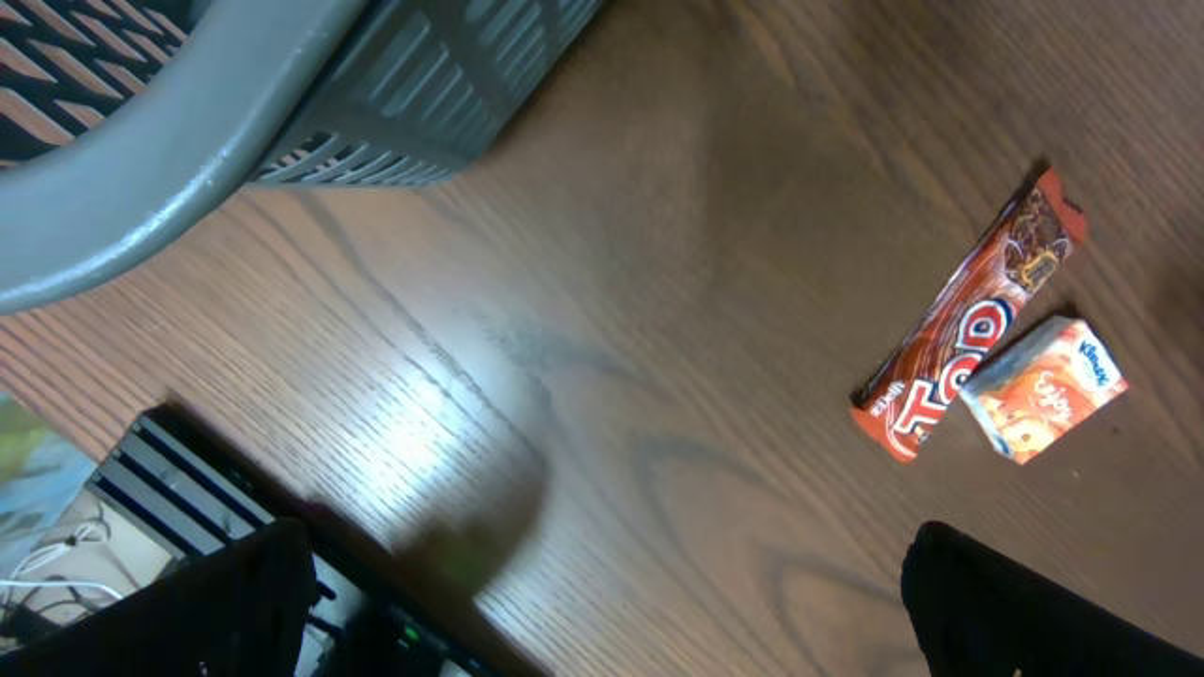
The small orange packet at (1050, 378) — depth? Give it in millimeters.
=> Approximately 333 mm
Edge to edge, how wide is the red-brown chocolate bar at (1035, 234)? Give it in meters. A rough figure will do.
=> Approximately 0.04 m
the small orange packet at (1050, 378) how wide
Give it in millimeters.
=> Approximately 53 mm
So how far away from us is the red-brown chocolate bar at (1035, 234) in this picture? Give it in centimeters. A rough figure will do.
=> Approximately 34 cm
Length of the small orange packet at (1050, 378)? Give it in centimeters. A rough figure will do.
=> Approximately 8 cm
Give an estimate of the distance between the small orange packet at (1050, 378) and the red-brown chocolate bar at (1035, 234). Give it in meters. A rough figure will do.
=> Approximately 0.08 m
